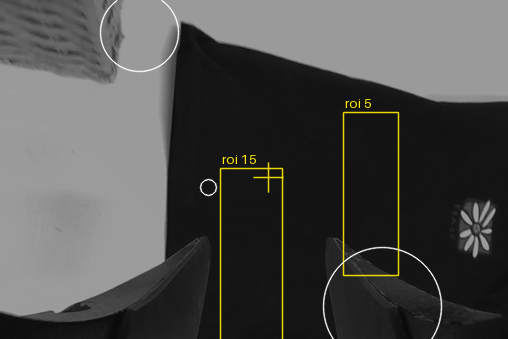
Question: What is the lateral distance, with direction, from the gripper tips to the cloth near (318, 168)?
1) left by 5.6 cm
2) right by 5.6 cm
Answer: 2)

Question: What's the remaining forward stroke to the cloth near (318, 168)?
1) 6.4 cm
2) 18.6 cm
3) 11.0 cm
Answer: 2)

